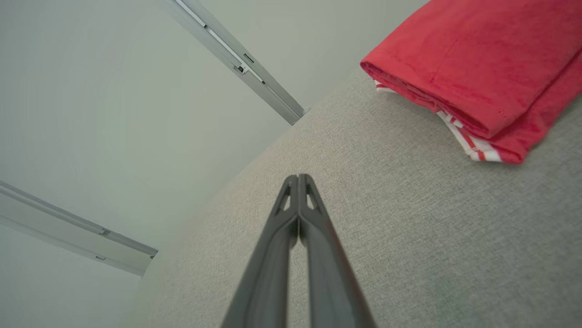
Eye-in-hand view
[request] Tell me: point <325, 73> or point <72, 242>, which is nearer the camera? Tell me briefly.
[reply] Closer: point <325, 73>
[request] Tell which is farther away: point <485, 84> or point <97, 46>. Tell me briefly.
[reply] point <97, 46>
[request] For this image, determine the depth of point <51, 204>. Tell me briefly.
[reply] 84.6 cm from the camera.
